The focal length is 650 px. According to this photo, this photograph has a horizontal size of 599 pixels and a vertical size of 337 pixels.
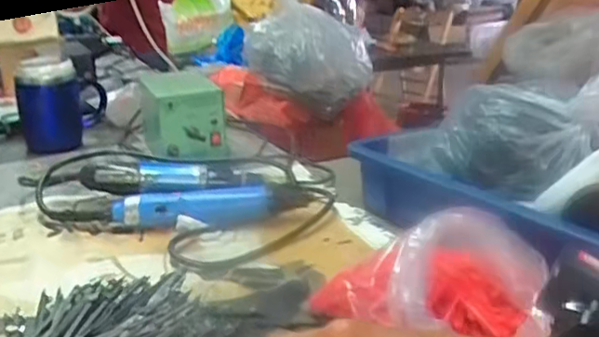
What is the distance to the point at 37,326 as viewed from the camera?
49.1cm

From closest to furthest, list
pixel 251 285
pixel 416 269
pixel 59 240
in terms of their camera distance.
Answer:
pixel 416 269 → pixel 251 285 → pixel 59 240

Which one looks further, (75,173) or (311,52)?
(311,52)

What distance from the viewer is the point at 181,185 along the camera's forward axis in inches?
29.01

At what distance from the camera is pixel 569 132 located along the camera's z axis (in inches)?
23.18

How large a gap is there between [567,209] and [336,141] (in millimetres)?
625

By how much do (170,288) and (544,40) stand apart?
2.126 ft

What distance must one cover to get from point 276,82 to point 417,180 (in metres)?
0.47

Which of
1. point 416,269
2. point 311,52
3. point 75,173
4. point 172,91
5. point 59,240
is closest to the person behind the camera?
point 416,269

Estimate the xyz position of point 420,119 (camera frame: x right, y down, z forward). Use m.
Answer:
(0.549, -0.221, 2.931)

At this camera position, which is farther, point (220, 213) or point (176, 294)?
point (220, 213)

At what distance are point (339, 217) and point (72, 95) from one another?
440mm

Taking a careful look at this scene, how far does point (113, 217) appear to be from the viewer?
0.67 m

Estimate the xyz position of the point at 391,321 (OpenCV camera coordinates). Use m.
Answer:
(0.063, 0.105, 0.443)

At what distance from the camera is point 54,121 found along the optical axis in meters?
0.90

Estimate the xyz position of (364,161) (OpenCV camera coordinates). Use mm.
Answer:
(68, -7, 683)

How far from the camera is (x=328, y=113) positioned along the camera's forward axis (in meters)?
1.07

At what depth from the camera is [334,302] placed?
0.50m

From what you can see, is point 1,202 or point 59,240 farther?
point 1,202

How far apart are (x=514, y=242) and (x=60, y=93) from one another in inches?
25.56

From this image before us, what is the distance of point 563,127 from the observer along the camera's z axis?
23.50 inches

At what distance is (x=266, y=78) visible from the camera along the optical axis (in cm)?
107.8

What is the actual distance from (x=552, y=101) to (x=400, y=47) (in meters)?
1.93
